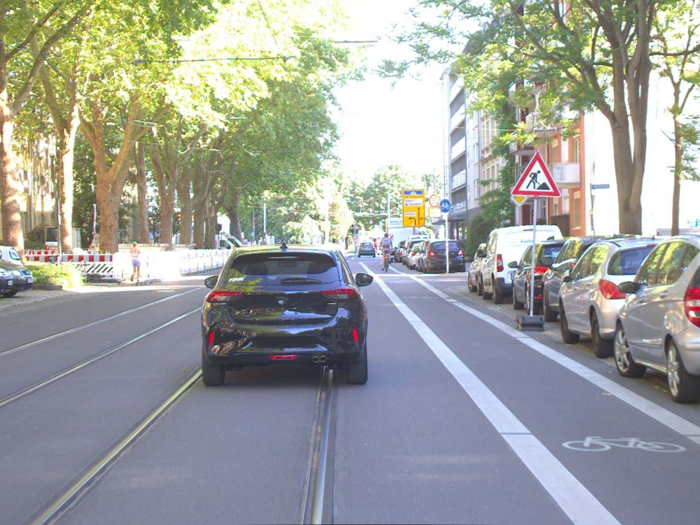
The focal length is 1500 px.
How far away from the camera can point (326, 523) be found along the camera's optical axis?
321 inches

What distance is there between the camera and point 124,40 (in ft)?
202

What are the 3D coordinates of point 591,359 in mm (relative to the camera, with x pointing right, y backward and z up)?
(3041, -18844, -1216)

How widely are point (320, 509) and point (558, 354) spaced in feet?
37.7

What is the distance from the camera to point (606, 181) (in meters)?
57.7

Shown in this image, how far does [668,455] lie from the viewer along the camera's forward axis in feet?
35.4

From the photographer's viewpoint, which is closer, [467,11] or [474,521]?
[474,521]

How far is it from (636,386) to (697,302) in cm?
209

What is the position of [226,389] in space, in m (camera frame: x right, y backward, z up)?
(-1.23, -14.92, -1.25)

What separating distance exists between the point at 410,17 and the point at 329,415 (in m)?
28.9

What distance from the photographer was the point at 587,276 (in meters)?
21.3

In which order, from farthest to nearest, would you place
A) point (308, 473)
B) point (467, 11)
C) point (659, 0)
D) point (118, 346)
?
1. point (659, 0)
2. point (467, 11)
3. point (118, 346)
4. point (308, 473)

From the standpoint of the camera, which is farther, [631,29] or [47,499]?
[631,29]

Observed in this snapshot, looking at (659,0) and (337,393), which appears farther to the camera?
(659,0)

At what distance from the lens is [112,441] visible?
11.3m

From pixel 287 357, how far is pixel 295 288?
2.18ft

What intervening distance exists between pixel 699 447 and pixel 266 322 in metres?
4.84

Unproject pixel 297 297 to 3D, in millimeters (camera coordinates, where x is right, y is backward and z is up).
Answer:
(-501, -14403, -330)

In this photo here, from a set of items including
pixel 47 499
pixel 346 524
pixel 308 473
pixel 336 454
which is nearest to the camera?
pixel 346 524

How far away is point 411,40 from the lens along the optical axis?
39.6m

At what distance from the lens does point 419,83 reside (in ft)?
125

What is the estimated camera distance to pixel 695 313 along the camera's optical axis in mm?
13719

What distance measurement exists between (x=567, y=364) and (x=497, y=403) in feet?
14.7
